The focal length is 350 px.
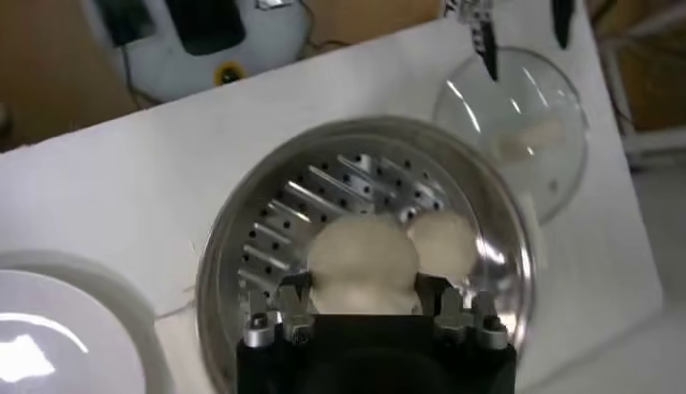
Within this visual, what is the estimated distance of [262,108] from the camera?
1.579 ft

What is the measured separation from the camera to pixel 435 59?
0.545 meters

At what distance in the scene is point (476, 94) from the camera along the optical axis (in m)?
0.549

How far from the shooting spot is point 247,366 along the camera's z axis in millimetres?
134

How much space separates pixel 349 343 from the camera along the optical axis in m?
0.147

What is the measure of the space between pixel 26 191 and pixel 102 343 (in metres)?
0.204

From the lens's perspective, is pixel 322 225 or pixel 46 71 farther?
pixel 46 71

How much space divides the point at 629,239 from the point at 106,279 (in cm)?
82.1

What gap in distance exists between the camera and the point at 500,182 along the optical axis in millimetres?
311

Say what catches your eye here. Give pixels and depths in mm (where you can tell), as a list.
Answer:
- held baozi (362,260)
- plate (43,333): 416 mm
- steamer (225,257): 327 mm

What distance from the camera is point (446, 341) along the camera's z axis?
149mm

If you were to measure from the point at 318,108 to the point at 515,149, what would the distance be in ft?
0.973

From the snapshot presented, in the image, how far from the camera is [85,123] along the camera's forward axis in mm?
1115

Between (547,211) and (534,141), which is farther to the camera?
(547,211)

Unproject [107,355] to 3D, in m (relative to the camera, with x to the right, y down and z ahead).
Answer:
(-0.290, 0.191, 0.421)

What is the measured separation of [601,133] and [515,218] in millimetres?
411

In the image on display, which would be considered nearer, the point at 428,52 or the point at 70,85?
the point at 428,52

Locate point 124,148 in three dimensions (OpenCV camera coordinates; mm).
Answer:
(-281, -64, 440)
